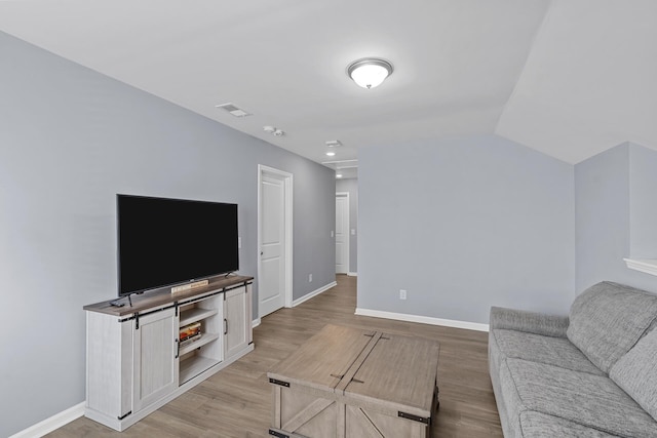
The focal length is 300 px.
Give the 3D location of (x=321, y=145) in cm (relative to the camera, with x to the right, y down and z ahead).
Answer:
(-10, -106, 435)

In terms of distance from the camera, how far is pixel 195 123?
10.3 feet

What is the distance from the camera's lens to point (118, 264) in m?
2.14

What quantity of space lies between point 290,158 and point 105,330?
131 inches

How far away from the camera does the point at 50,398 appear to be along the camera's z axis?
2021mm

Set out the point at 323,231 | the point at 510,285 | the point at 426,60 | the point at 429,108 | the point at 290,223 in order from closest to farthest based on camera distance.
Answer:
the point at 426,60
the point at 429,108
the point at 510,285
the point at 290,223
the point at 323,231

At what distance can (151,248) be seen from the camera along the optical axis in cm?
241

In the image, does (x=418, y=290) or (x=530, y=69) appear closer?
(x=530, y=69)

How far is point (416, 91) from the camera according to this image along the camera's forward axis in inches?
101

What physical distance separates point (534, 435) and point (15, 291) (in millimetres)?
2921

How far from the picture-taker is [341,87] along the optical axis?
2.51 metres

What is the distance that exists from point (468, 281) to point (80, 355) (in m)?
4.00

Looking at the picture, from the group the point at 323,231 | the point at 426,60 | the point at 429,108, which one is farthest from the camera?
the point at 323,231

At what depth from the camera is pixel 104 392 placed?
2.10 metres

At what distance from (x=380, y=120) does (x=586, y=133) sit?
1.85 meters

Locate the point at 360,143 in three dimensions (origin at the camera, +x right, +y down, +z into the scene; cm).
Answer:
(45, -106, 424)

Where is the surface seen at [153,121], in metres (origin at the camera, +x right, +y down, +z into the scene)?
(-1.57, -0.87, 2.71)

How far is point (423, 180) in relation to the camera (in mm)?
4137

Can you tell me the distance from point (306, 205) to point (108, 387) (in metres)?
3.68

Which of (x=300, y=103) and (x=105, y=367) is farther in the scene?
(x=300, y=103)

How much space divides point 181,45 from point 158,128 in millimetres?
1068

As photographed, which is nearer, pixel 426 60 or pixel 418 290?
pixel 426 60

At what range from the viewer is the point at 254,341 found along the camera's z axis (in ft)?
11.5
